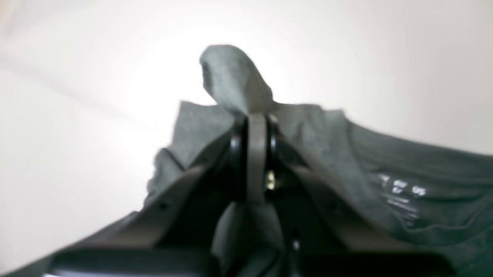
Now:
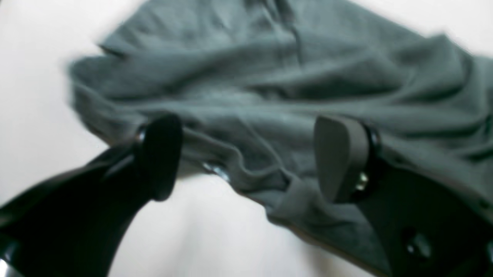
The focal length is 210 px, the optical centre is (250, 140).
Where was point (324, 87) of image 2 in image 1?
out of view
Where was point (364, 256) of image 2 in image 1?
out of view
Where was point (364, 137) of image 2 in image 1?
moved
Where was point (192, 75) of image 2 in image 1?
out of view
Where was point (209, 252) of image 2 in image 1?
out of view
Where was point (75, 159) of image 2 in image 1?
out of view
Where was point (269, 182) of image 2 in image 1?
out of view
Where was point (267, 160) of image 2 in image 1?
out of view
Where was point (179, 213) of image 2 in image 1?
out of view
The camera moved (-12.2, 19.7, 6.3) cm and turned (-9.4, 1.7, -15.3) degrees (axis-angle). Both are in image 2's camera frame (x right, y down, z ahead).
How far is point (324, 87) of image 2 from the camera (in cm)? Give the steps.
Match in image 1: out of view, so can't triangulate
Depth by eye: about 17.3 cm
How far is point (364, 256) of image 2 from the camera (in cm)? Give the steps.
Match in image 1: out of view, so can't triangulate
Depth by eye: about 15.7 cm
